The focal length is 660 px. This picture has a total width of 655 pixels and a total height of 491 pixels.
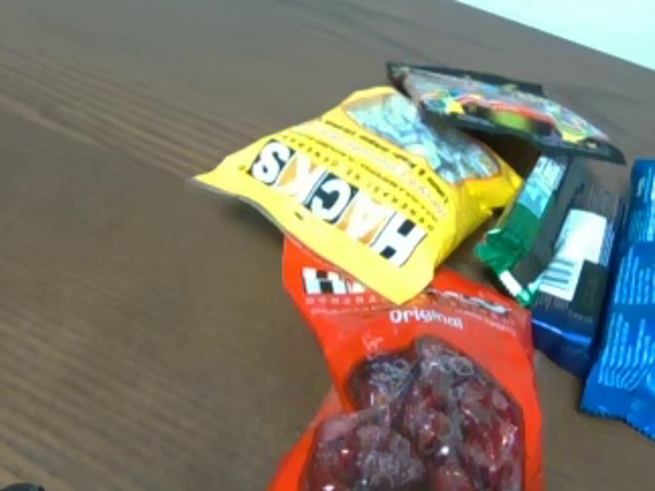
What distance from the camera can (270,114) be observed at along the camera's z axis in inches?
16.19

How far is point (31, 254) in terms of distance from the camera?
0.977 ft

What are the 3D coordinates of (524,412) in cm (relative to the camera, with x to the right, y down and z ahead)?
(7.2, 6.1, 23.4)

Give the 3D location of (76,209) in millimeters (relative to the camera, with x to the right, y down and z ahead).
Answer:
(-121, -17, 323)

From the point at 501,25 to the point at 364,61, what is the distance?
164mm

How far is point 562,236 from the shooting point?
1.080 feet

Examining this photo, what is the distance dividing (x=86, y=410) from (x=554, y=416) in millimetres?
191

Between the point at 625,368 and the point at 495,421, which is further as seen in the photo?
the point at 625,368

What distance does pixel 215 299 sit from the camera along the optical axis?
0.29 metres

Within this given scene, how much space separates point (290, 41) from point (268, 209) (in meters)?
0.23

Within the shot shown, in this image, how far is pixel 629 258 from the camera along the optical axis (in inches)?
12.17

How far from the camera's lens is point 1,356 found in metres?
0.26

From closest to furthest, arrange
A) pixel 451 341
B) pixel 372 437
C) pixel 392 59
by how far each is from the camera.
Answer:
1. pixel 372 437
2. pixel 451 341
3. pixel 392 59

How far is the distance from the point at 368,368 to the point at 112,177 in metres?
0.19

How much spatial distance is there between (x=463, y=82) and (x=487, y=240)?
0.470 feet

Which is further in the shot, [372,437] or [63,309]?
[63,309]

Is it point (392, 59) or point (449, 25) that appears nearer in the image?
point (392, 59)

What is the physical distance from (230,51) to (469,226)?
23.4cm

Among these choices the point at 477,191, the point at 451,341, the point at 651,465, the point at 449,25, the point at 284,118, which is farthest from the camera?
the point at 449,25

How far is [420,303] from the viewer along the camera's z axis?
0.26m

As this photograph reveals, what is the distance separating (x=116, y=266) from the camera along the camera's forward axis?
0.30 m

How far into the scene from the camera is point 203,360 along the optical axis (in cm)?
27.0

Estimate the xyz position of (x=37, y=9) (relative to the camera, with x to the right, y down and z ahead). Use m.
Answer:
(-0.195, -0.158, 0.460)
